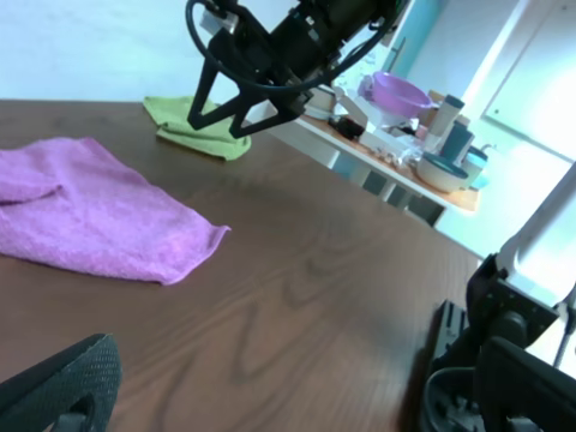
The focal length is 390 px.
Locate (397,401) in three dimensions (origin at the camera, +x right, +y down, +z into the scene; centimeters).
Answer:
(11.7, 19.8, 41.2)

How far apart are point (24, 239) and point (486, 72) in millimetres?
3676

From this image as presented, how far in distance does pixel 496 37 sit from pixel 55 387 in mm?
3765

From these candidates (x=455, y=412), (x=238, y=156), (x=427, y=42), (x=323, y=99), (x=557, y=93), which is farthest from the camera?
(x=427, y=42)

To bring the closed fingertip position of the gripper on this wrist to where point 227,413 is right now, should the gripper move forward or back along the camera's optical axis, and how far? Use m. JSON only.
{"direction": "forward", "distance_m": 0.225}

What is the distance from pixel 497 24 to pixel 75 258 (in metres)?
3.640

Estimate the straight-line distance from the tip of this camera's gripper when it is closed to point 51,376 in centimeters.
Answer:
5.0

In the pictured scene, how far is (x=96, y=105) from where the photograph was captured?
0.731 meters

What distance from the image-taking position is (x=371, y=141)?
1340 millimetres

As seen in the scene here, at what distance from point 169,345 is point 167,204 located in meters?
0.232

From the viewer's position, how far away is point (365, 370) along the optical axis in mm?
433

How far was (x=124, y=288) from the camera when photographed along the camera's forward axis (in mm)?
387

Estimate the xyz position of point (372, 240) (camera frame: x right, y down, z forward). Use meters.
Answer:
(0.160, 0.047, 0.737)

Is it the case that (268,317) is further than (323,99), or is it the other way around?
(323,99)

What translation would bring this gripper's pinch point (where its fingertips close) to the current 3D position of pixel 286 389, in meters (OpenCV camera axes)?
(-0.002, 0.129, 0.270)

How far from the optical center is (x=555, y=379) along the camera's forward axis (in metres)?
0.069

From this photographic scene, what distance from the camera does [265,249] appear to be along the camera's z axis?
556 mm

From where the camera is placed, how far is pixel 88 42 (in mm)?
730

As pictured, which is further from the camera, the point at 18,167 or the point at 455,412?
the point at 18,167

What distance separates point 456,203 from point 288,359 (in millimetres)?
997

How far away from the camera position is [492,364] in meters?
0.087

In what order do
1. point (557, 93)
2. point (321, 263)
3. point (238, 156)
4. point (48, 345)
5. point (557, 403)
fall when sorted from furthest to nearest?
point (557, 93) → point (238, 156) → point (321, 263) → point (48, 345) → point (557, 403)

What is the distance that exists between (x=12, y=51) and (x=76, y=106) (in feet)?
0.385

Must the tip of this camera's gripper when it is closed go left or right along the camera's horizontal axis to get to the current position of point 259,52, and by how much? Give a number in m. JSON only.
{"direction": "left", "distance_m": 0.025}

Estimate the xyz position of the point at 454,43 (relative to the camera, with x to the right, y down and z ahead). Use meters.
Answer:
(1.403, -1.454, 3.250)

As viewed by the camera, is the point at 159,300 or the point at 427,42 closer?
the point at 159,300

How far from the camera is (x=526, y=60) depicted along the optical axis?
3086 millimetres
